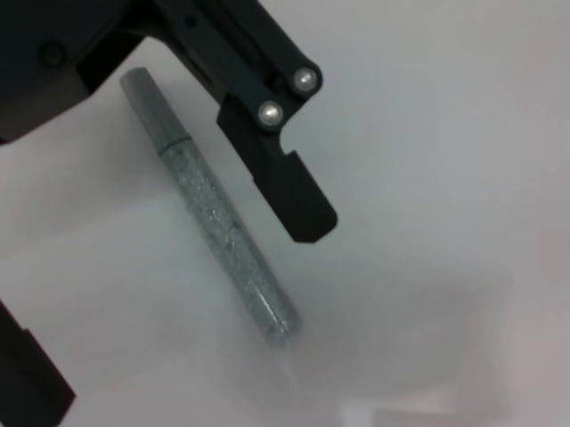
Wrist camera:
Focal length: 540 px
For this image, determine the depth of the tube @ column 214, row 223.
191 millimetres.
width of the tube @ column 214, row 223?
14 millimetres.
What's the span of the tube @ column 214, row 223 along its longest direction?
113 millimetres.
